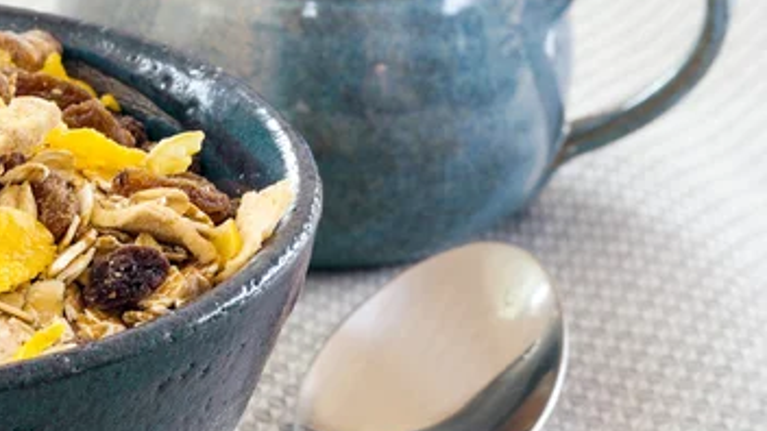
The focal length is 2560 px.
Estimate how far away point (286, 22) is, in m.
0.454
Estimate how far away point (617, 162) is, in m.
0.518
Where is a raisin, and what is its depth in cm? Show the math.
Location: (184, 183)
Opposite edges: (114, 177), (234, 205)
Span in pixels = √((234 − 114)² + (205 − 177)²) = 123 px
Actual span ≈ 1.8 cm
Distance = focal length × actual span ÷ span in pixels = 2560 × 1.8 ÷ 123 = 37.5 cm
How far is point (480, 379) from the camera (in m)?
0.430
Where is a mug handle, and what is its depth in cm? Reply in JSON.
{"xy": [713, 11], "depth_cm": 47.2}
